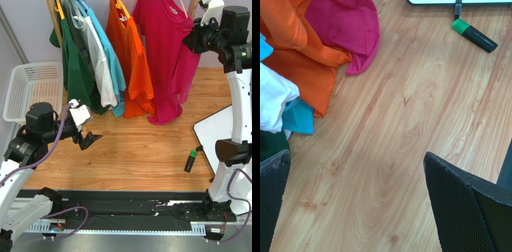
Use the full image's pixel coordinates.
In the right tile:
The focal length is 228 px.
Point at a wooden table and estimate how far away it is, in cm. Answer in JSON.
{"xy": [357, 204], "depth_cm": 42.0}
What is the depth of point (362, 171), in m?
0.441
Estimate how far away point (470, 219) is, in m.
0.087
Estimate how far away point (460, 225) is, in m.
0.095
